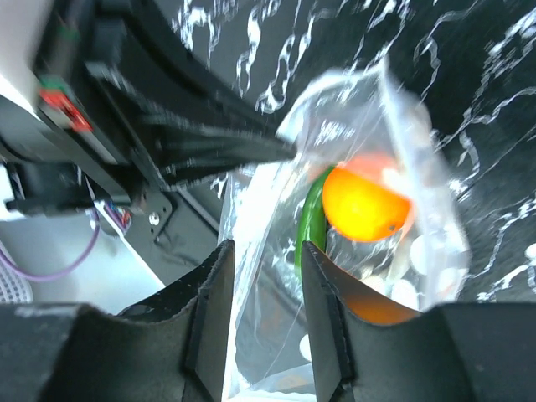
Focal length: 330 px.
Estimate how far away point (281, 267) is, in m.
0.379
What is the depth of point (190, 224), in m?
0.430
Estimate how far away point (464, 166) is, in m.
0.285
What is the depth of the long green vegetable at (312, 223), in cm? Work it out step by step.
Physical size: about 2.9 cm
Opposite edges: (299, 222), (327, 225)
Size in the image = sqrt((327 - 299)^2 + (225 - 222)^2) = 28 px
Distance from the camera = focal length * physical size / size in the image = 330 * 2.9 / 28 = 34.2 cm
